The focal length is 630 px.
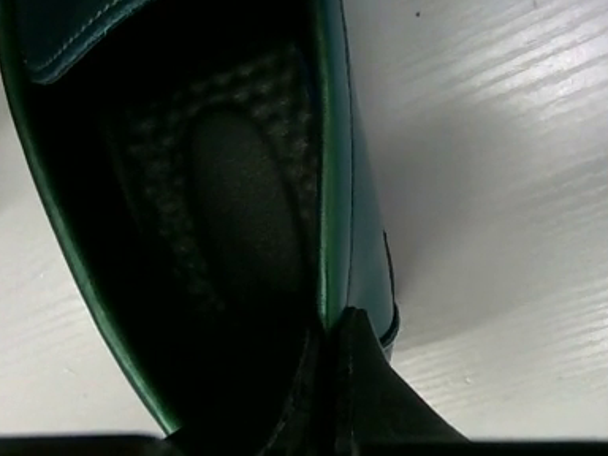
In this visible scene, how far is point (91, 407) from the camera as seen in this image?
10.50 inches

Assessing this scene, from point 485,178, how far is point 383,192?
35 millimetres

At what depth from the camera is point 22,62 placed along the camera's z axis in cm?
16.7

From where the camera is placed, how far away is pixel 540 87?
20.2cm

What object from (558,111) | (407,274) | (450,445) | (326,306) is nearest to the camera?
(450,445)

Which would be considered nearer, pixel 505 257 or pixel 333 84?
pixel 333 84

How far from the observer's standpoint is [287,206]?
0.21 metres

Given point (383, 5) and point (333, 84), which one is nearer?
point (333, 84)

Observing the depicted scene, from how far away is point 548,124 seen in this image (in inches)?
7.98

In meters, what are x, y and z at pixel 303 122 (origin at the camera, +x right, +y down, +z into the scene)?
(0.000, -0.035, 0.208)

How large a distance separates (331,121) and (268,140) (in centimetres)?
6.3

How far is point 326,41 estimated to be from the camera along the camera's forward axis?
155mm

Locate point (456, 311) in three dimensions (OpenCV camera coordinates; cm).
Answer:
(5.5, 3.0, 22.0)

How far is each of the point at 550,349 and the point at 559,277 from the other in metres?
0.03

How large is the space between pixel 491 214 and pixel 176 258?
0.354ft

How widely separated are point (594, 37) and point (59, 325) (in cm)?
23.0

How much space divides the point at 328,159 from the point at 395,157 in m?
0.08

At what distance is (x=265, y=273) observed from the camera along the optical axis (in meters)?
0.21

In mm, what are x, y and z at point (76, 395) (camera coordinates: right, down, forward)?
(-95, 70, 268)

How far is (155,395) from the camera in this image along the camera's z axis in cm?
17.2

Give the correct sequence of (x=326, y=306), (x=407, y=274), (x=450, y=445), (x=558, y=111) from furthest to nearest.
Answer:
1. (x=407, y=274)
2. (x=558, y=111)
3. (x=326, y=306)
4. (x=450, y=445)

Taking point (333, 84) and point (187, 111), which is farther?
point (187, 111)

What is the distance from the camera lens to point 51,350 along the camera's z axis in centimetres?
26.8
